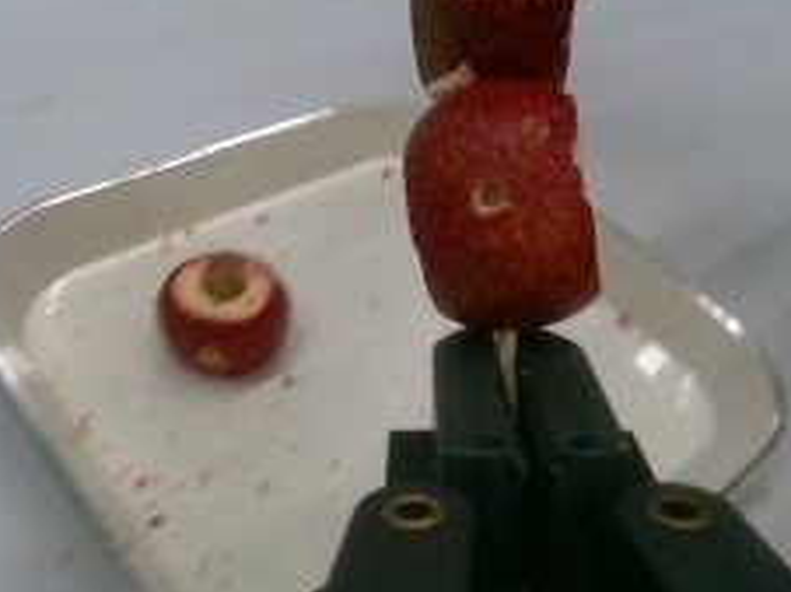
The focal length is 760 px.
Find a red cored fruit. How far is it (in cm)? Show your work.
Location: (491, 176)
Edge pixels: (479, 82), (518, 327)
Apparent size = sqrt((518 - 479)^2 + (327 - 82)^2) = 248 px
True size ≈ 2.9 cm
Distance = focal length * true size / apparent size = 760 * 2.9 / 248 = 8.9 cm
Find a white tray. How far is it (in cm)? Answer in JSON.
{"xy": [218, 467], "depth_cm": 16.1}
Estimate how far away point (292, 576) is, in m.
0.148
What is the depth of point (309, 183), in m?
0.225
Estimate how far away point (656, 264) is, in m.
0.203
